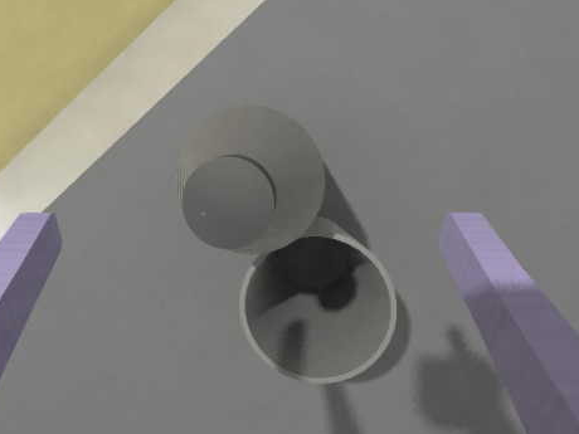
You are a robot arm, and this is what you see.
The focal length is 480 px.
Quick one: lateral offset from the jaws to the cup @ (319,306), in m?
It's 0.05 meters to the right.
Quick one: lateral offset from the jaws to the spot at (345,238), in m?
It's 0.05 meters to the right.
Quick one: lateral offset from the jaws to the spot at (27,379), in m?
It's 0.19 meters to the left.
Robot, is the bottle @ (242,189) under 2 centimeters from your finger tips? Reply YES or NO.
NO
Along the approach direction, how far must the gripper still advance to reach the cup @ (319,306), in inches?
6 inches from the fingertips.
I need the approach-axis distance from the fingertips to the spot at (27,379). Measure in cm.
Roughly 16 centimeters ahead of the tips.
